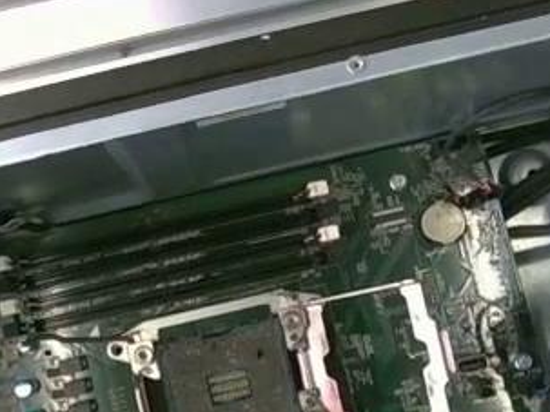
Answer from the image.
How far is it from point (28, 57) over to the cpu cover @ (382, 353) (m)? Digits only. 0.231
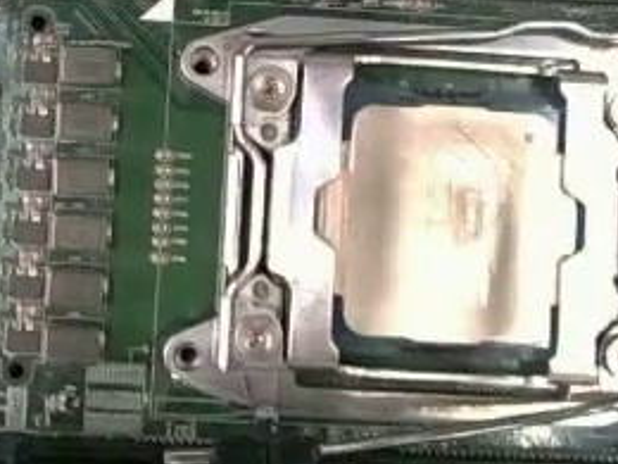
How far is it from point (253, 113) over to point (564, 453) (m)? Digits only. 0.088
